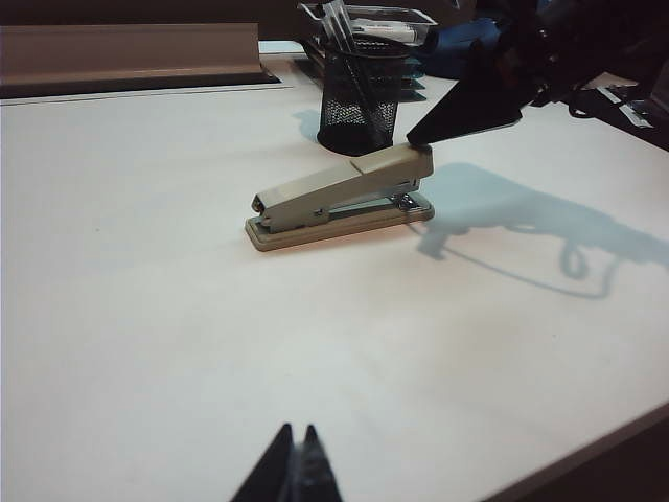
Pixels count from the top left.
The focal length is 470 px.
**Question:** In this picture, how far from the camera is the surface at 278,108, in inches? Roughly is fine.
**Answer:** 23 in from the camera.

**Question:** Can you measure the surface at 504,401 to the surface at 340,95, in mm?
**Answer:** 335 mm

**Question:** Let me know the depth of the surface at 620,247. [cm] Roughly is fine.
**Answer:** About 40 cm from the camera.

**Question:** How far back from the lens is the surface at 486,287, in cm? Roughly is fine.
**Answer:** The camera is 34 cm from the surface at 486,287.

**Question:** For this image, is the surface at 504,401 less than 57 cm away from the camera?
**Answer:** Yes.

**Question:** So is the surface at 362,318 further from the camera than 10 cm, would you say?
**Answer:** Yes.

